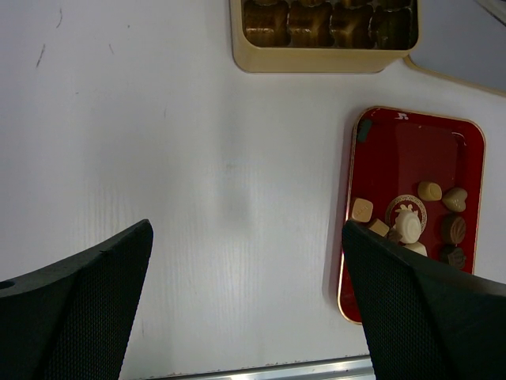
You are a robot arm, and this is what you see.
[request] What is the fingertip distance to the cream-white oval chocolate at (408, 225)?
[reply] 267 mm
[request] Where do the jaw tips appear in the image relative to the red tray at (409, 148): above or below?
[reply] below
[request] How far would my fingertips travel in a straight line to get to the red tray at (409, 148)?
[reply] 291 mm
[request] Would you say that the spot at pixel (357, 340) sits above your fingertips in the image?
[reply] no
